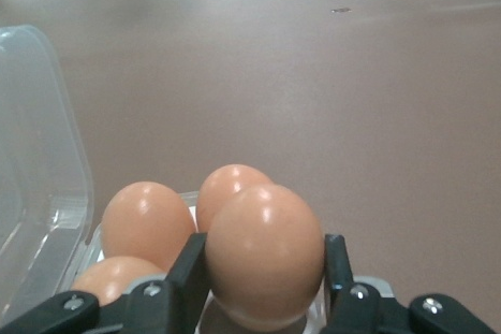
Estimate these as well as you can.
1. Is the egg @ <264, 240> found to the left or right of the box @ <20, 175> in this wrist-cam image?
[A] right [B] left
[A] right
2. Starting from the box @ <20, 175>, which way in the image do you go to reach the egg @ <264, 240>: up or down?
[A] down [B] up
[A] down
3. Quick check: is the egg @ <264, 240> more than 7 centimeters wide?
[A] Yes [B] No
[B] No
